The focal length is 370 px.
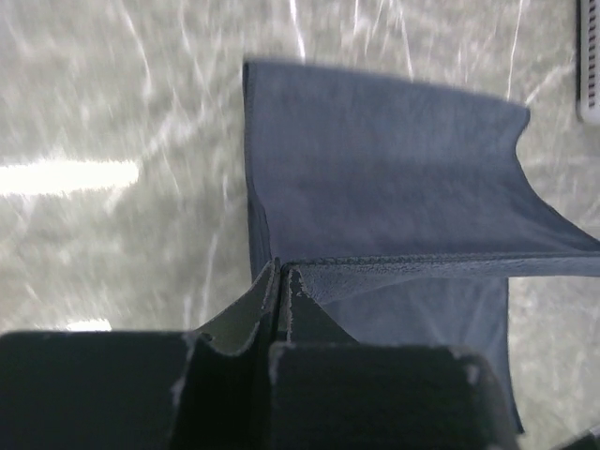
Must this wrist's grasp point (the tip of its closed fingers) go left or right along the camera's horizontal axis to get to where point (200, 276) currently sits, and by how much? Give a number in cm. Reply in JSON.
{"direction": "left", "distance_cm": 7.0}

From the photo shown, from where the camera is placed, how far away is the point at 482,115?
0.379 m

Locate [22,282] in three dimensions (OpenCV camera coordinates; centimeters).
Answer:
(-18.1, 3.6, 23.7)

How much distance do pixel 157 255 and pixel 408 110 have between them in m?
0.254

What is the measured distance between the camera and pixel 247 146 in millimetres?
288

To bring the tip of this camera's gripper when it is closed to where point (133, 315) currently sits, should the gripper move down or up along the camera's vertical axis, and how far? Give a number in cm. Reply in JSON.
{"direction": "down", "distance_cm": 4.6}

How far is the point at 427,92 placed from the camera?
13.81 inches

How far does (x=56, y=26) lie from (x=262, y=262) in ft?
0.692

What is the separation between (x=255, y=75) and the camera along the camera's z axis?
28.7 centimetres

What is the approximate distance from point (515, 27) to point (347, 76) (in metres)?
0.223

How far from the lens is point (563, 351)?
47.0 cm

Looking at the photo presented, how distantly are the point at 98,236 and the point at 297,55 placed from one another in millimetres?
206

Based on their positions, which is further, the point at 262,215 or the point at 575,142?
the point at 575,142

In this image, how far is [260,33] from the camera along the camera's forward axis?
285 millimetres

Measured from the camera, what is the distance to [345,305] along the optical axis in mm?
328

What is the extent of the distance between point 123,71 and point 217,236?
0.436 ft

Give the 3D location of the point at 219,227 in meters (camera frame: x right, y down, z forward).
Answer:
(-0.061, 0.000, 0.285)

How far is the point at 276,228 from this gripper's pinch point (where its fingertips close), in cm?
13.9

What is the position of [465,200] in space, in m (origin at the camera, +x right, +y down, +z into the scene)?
(0.166, -0.027, 0.364)

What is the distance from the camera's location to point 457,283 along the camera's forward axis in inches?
14.99

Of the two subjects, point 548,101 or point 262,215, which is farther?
point 548,101

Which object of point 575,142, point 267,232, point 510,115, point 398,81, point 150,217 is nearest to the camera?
point 150,217

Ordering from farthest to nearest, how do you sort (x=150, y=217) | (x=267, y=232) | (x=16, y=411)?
(x=267, y=232), (x=150, y=217), (x=16, y=411)

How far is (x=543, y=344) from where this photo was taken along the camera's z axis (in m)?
0.453

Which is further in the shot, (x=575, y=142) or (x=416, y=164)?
(x=575, y=142)

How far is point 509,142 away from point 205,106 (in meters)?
0.324

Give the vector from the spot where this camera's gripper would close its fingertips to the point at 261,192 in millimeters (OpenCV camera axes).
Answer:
(-24, -45, 140)
